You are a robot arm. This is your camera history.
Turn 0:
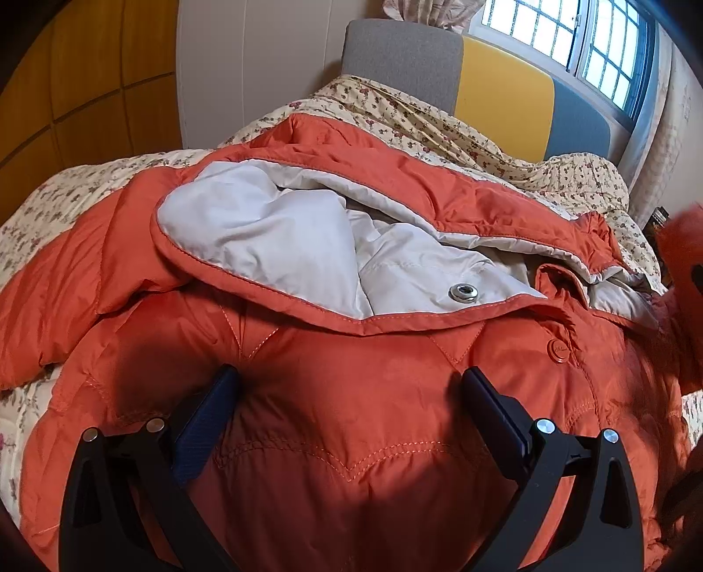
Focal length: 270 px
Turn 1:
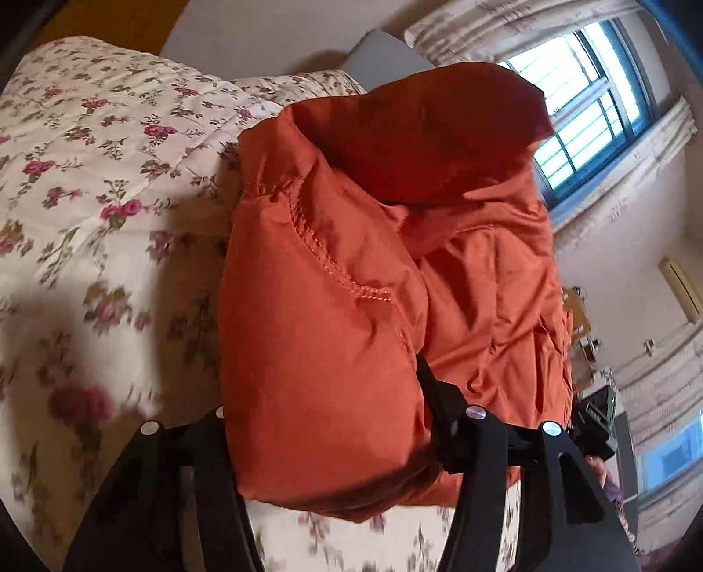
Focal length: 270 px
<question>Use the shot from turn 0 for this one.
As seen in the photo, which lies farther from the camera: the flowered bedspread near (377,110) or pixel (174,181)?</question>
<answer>Of the flowered bedspread near (377,110) and pixel (174,181), the one sitting further away is the flowered bedspread near (377,110).</answer>
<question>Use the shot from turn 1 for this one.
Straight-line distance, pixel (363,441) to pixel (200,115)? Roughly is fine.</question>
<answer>Pixel (363,441) and pixel (200,115) are 296 mm apart.</answer>
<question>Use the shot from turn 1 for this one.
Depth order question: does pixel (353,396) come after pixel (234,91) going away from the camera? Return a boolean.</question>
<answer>False</answer>
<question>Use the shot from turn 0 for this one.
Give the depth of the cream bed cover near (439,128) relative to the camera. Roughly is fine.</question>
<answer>The distance from the camera to the cream bed cover near (439,128) is 676 mm.</answer>
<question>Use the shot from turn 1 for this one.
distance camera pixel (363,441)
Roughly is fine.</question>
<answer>Pixel (363,441) has a depth from the camera of 66 mm.</answer>
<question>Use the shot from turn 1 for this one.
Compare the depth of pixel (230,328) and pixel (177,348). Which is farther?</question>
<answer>Of pixel (230,328) and pixel (177,348), the one sitting further away is pixel (177,348).</answer>
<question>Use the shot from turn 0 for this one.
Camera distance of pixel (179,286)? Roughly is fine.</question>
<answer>Measured from the camera, pixel (179,286) is 123 mm away.</answer>
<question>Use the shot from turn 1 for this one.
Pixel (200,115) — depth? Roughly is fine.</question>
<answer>Seen from the camera, pixel (200,115) lies at a depth of 196 mm.</answer>
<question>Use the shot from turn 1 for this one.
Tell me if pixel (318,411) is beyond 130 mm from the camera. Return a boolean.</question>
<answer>False</answer>
